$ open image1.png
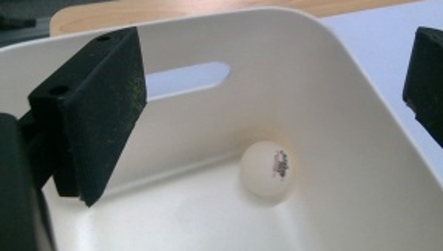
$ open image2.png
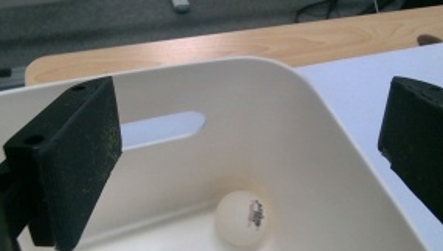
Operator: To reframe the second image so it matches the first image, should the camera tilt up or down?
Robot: down
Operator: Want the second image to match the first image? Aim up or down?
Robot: down
